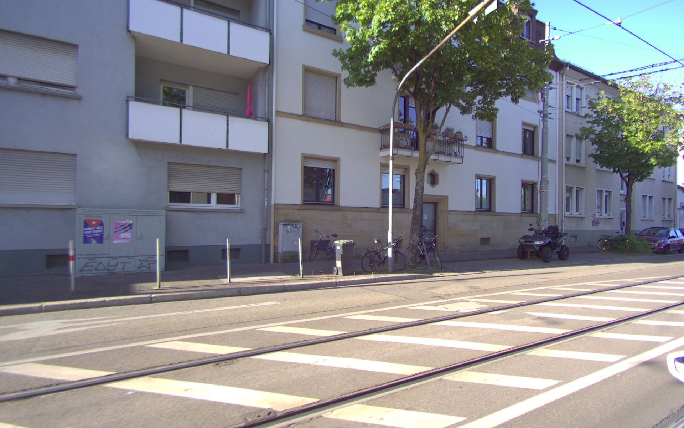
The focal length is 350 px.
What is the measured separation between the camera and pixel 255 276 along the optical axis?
342 inches

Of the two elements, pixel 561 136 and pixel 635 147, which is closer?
pixel 635 147

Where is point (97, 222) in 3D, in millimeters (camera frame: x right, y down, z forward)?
(-6387, 147, 9046)

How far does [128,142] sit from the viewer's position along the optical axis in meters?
9.84

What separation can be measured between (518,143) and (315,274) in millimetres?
15134

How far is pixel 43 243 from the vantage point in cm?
893

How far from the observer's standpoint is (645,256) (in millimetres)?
16030

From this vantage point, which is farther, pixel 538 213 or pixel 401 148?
pixel 538 213

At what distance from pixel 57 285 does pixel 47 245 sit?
7.72ft

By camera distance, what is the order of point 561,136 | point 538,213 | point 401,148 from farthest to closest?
point 561,136
point 538,213
point 401,148

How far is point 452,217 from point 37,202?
1495cm

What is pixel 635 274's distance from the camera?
10.1m

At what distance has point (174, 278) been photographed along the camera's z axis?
830cm

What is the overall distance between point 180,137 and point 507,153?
52.2ft

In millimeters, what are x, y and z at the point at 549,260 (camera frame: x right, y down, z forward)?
(8179, 1695, 14022)

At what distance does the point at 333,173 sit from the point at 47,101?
849cm

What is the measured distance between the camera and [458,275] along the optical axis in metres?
10.1

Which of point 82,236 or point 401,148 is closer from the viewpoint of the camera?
point 82,236

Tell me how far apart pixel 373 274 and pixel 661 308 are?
229 inches

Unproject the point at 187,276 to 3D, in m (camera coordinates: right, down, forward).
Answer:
(-3.85, 1.40, 8.60)

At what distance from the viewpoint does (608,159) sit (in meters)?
19.5

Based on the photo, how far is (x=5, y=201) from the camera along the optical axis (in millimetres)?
8522

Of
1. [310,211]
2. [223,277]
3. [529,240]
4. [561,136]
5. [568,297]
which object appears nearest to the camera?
[568,297]
